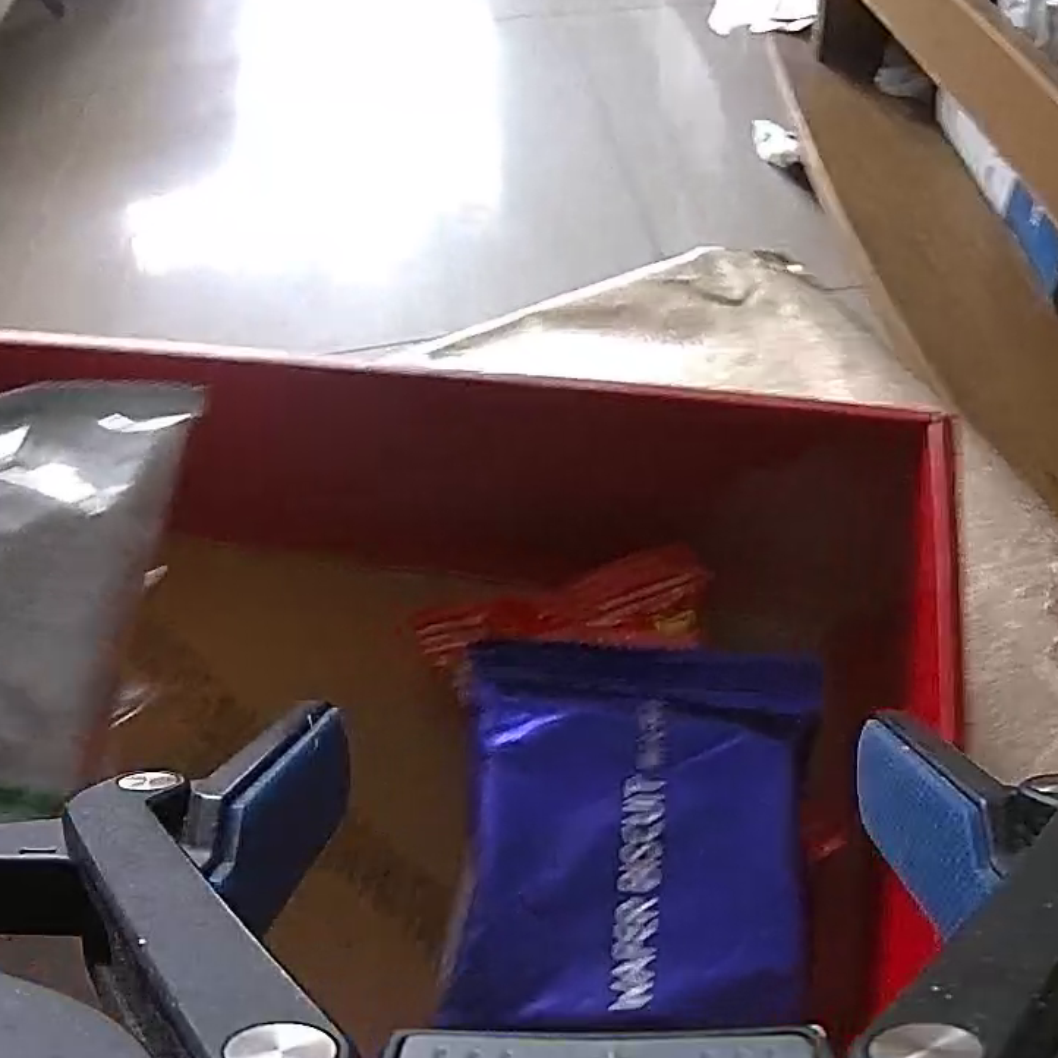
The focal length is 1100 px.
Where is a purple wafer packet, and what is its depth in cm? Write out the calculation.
Location: (636, 834)
Edges: (469, 833), (803, 852)
Size in the image = √((803 - 469)² + (852 - 833)²) = 335 px
Real size ≈ 6.7 cm
Depth = focal length · real size / size in the image = 1100 · 6.7 / 335 = 22.0 cm
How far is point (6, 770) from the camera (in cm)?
16.8
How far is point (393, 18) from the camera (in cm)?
122.2
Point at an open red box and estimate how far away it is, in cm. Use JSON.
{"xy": [465, 453], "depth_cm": 26.8}
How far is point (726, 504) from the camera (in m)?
0.27
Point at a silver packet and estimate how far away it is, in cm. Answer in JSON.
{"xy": [25, 572], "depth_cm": 18.4}
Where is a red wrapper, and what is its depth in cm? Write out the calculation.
Location: (597, 600)
Edges: (416, 641), (707, 592)
Size in the image = √((707 - 416)² + (641 - 592)²) = 295 px
Real size ≈ 7.3 cm
Depth = focal length · real size / size in the image = 1100 · 7.3 / 295 = 27.2 cm
